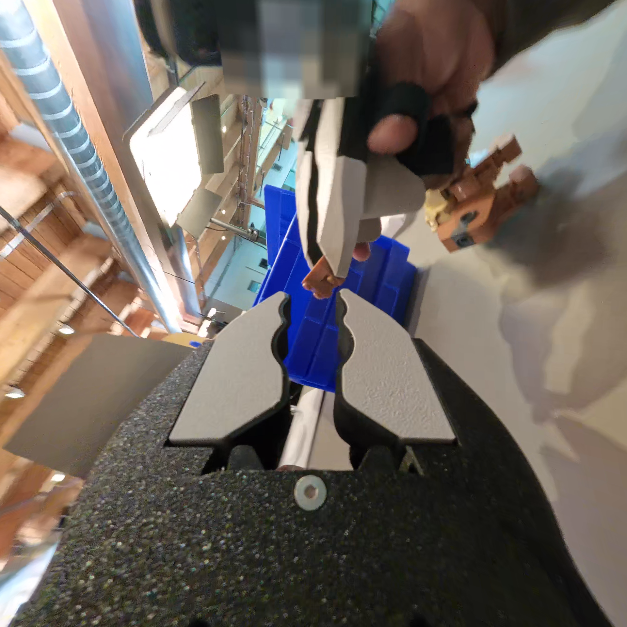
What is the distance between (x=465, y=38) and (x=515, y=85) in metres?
0.249

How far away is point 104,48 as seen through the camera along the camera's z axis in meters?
1.747

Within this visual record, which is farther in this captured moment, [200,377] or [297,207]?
[297,207]

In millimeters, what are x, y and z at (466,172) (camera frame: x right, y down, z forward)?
(125, -115, 214)

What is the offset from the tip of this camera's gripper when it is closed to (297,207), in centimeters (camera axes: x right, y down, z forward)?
(-1.0, -6.7, 4.5)

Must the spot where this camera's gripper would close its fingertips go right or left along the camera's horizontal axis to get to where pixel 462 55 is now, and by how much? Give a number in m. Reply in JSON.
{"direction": "right", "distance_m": 0.083}

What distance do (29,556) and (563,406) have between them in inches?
252.40

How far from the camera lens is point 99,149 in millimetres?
2390

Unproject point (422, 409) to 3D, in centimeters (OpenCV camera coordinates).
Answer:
(2.9, 2.5, 6.9)

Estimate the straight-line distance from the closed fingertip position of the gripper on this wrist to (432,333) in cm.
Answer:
18.3

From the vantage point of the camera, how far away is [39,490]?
3975mm

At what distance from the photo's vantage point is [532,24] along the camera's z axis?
0.148m

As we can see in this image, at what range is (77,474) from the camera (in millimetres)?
485

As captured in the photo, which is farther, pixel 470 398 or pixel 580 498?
pixel 580 498

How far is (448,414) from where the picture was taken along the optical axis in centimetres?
6.8

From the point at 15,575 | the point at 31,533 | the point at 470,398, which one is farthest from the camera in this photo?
the point at 31,533

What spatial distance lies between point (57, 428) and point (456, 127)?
0.809 m

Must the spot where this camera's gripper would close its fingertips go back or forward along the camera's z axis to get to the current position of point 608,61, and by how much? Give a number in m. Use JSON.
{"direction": "forward", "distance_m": 0.055}

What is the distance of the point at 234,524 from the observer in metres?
0.046

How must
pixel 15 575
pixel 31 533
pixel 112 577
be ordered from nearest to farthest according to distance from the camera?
pixel 112 577 < pixel 15 575 < pixel 31 533

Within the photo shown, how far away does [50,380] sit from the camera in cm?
352.9

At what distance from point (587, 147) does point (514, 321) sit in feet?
0.444

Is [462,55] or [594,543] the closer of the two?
[594,543]

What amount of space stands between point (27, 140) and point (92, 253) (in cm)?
130.5

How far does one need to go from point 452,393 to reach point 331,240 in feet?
0.296

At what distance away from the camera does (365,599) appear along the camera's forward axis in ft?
0.125

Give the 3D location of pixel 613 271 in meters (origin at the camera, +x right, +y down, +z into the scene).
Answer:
(0.166, -0.023, 0.145)
